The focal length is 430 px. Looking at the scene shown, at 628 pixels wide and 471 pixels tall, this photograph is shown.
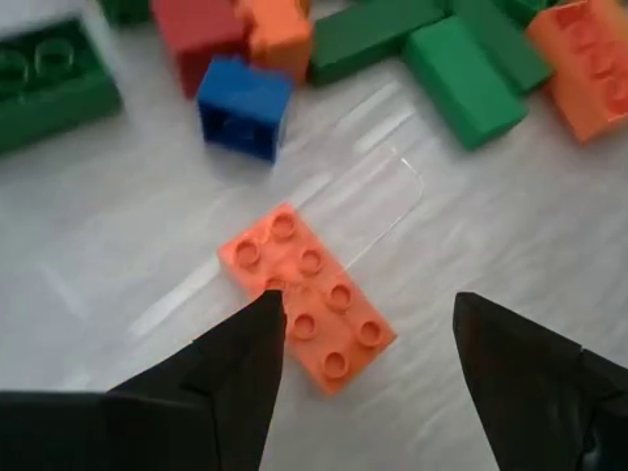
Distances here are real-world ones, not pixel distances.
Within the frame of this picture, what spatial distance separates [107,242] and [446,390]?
14.5 centimetres

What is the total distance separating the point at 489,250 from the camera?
188mm

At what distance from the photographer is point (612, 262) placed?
195 millimetres

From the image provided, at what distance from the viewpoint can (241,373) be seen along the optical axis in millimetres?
71

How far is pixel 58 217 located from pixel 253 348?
127mm

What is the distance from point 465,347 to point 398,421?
80 millimetres

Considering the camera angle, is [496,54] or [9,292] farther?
[496,54]

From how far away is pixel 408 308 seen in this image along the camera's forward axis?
0.175 m

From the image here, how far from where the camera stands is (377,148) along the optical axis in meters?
0.195

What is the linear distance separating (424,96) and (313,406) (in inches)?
5.96

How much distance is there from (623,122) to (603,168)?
0.023 meters

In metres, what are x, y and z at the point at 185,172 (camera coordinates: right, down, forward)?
(-0.054, -0.026, 0.178)

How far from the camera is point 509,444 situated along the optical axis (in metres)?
0.077

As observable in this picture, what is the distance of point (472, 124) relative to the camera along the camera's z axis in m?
0.187

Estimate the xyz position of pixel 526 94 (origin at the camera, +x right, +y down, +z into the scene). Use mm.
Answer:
(105, -69, 207)

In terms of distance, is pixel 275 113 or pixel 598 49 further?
pixel 598 49

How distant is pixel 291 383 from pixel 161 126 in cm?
12.0

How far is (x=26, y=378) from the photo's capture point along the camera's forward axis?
5.77 inches

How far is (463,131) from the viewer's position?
0.633 ft

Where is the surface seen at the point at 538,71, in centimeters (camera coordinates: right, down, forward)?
(10.8, -7.9, 20.3)

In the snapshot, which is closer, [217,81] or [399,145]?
[217,81]
